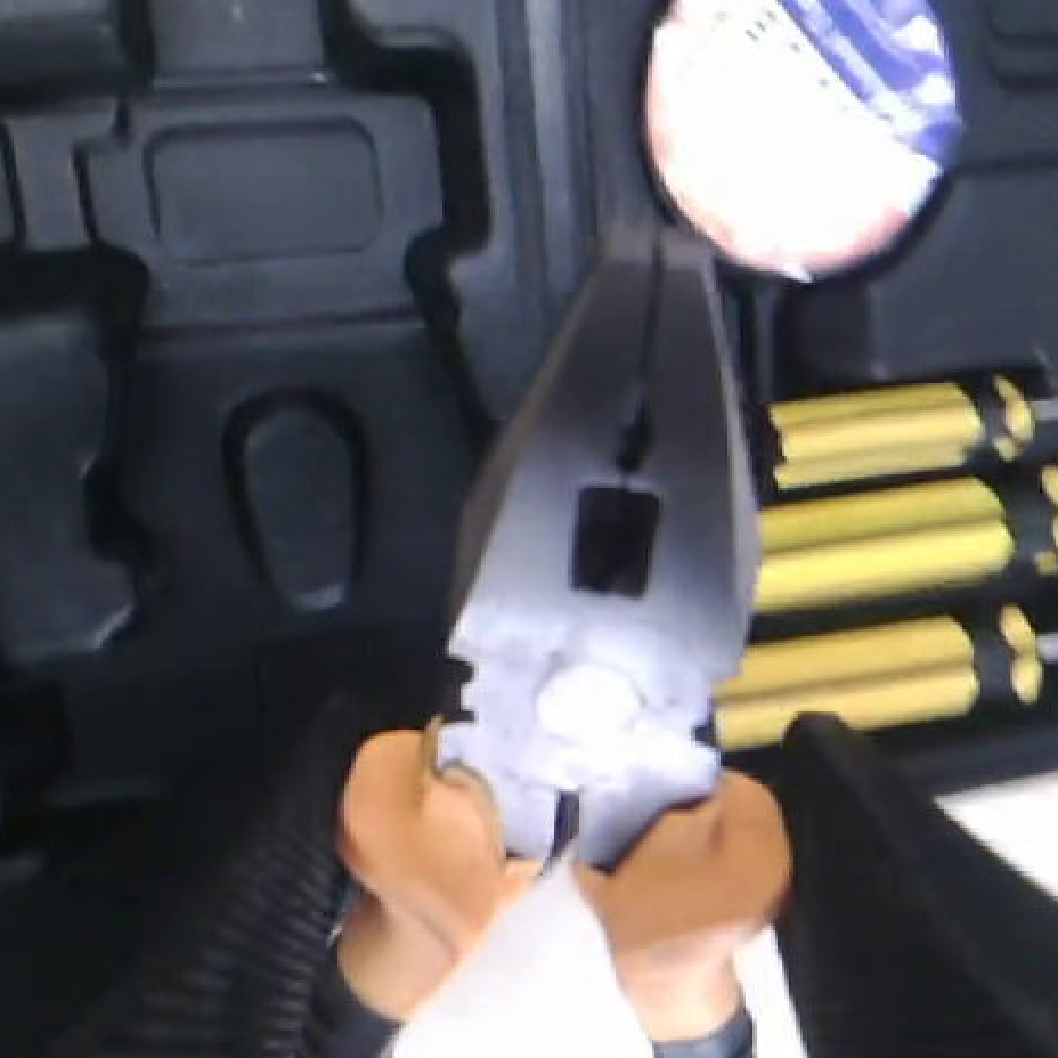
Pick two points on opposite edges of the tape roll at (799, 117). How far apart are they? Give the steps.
Actual size ≈ 5.3 cm
Edge pixels: (646, 141), (956, 141)
Size in pixels = 956 - 646 = 310 px
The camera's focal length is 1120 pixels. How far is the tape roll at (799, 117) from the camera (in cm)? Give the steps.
Depth = focal length · actual size / size in pixels = 1120 · 5.3 / 310 = 19.1 cm
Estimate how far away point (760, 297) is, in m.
0.212
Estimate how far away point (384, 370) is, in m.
0.198
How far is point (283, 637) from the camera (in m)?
0.207
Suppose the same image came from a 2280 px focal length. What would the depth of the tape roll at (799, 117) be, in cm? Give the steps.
Depth = focal length · actual size / size in pixels = 2280 · 5.3 / 310 = 39.0 cm
